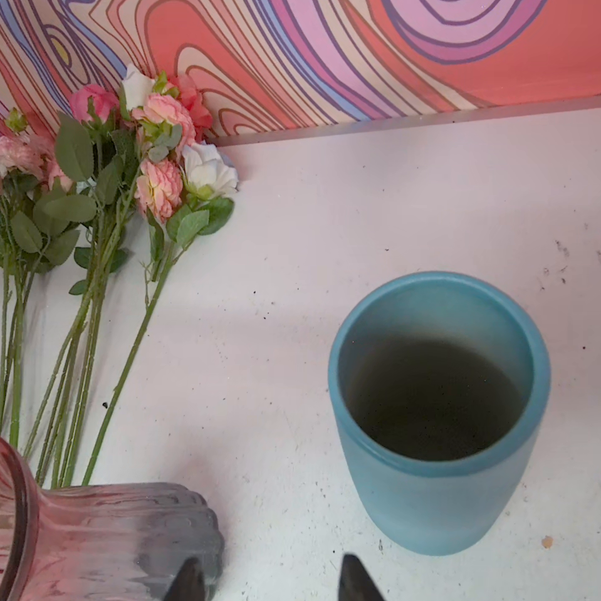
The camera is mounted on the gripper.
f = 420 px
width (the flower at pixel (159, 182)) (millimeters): 51
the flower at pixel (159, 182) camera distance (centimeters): 48.7
